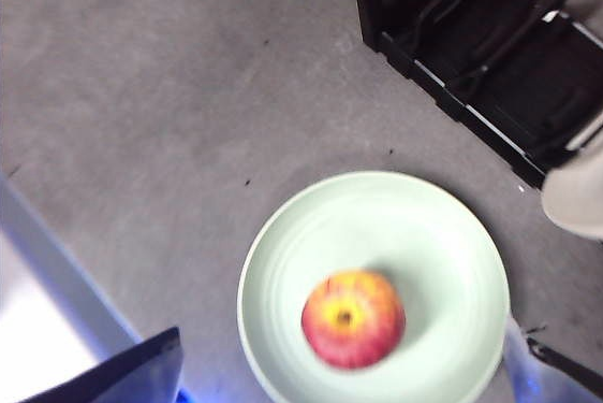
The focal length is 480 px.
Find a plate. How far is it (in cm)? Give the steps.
Location: (446, 260)
Opposite edges: (237, 307), (509, 307)
Size in pixels = 509 − 237 = 272 px
Actual size ≈ 19.8 cm
Depth = focal length × actual size / size in pixels = 480 × 19.8 / 272 = 34.9 cm
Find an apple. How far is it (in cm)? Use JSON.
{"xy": [354, 320], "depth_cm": 31.1}
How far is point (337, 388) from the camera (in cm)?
36.6
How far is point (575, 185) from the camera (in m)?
0.299
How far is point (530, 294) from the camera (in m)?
0.367
